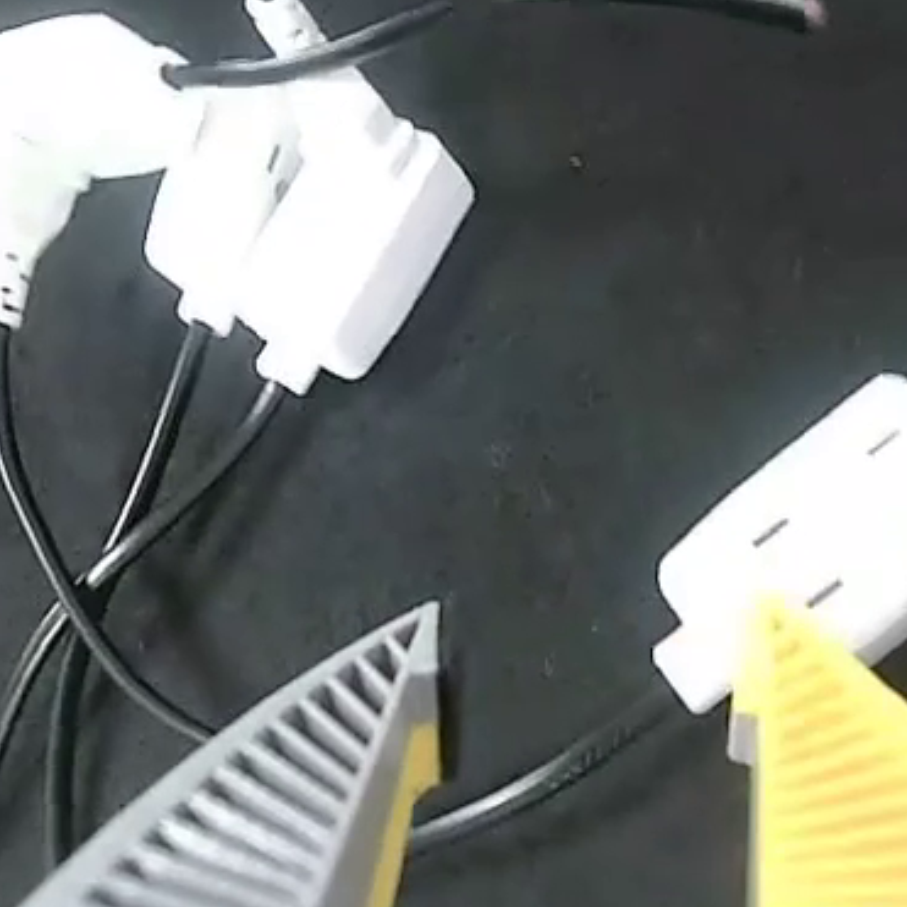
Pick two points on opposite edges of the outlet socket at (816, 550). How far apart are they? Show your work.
Real size ≈ 3.3 cm
Opposite edges: (753, 472), (893, 647)
Size in pixels = √((893 - 753)² + (647 - 472)²) = 224 px
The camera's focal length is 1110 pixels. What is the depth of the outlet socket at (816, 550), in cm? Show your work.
Depth = focal length × real size / size in pixels = 1110 × 3.3 / 224 = 16.4 cm
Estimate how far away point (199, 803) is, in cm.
9.0
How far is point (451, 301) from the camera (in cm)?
22.8
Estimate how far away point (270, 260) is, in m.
0.22
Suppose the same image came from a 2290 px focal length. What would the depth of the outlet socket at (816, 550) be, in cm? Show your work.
Depth = focal length × real size / size in pixels = 2290 × 3.3 / 224 = 33.7 cm
